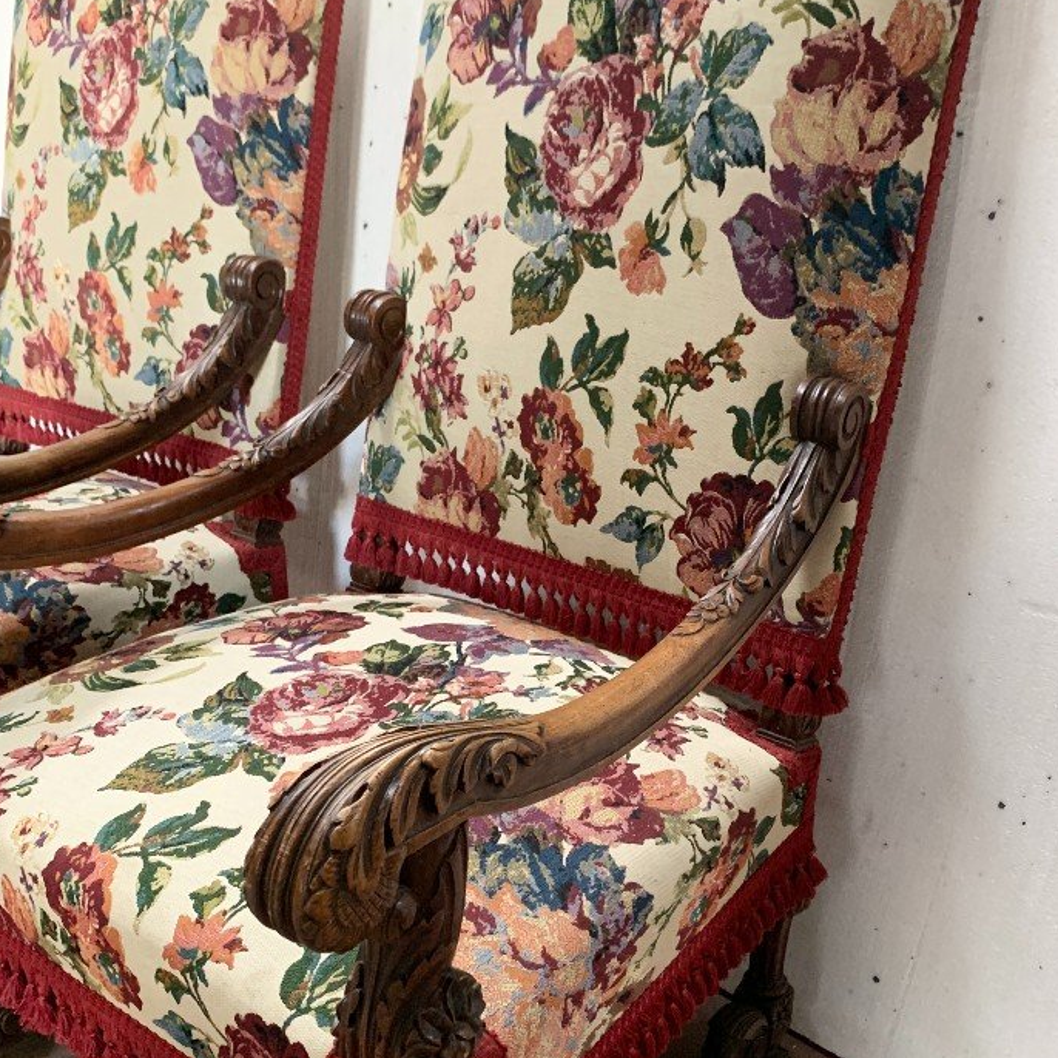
Is the chair backrest at x=676, y=192 farther from the camera than the walnut wood carving at x=523, y=756, or is it the other way around?

chair backrest

